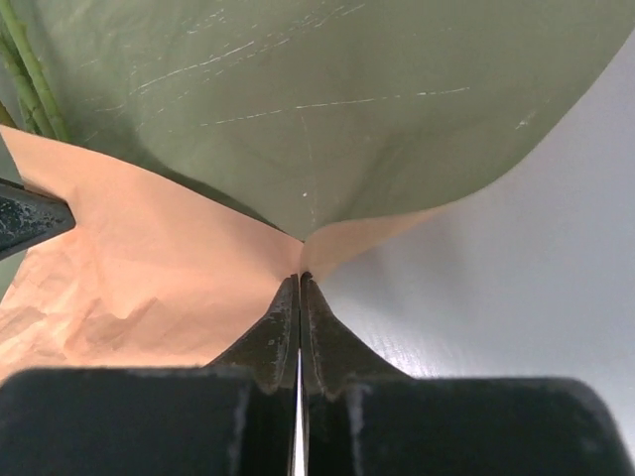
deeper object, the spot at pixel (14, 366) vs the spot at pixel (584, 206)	the spot at pixel (14, 366)
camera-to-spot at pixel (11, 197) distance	0.172 m
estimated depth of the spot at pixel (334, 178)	0.146 m
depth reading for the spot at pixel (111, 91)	0.178 m
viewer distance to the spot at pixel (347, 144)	0.142 m
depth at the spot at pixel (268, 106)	0.151 m
